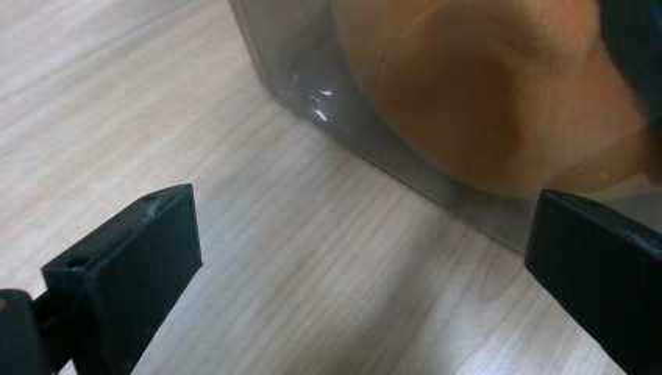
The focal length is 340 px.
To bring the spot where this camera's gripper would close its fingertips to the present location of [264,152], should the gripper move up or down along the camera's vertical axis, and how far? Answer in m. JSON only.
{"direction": "up", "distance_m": 0.024}

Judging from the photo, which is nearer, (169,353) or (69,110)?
(169,353)

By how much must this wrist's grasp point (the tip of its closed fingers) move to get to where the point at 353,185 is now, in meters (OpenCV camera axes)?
(0.000, -0.009, 0.035)

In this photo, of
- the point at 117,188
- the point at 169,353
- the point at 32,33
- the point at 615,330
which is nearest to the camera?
the point at 615,330

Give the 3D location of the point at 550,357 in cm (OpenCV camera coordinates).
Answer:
(8.1, 6.3, 12.5)

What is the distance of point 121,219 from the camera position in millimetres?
72

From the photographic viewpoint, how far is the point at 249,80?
16.9 centimetres

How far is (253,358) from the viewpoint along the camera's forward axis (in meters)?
0.122

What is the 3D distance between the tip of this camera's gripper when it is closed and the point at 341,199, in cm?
3.3

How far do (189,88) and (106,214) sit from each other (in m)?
0.070

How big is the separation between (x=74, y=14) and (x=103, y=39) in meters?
0.027

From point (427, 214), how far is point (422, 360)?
0.056m

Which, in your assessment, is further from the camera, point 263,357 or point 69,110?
point 69,110

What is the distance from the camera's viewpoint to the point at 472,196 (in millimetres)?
147

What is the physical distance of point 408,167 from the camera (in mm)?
152

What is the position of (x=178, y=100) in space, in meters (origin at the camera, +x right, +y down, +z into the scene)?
(-0.074, -0.042, 0.163)

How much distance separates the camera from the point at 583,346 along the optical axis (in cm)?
12.6

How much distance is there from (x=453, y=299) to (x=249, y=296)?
79mm

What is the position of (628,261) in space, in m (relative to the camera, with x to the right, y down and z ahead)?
(0.058, 0.014, 0.065)

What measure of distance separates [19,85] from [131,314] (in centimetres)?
16.8

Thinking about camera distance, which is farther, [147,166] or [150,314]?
[147,166]

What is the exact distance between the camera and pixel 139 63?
17.1 centimetres

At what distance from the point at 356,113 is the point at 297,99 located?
0.030m

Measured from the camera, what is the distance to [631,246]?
65 millimetres

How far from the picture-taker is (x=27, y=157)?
150 mm

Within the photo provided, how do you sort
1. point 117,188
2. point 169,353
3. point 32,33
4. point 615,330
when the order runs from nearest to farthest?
point 615,330
point 169,353
point 117,188
point 32,33

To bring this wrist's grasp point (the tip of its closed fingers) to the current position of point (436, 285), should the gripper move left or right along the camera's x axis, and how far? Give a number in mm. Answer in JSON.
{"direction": "right", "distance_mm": 32}
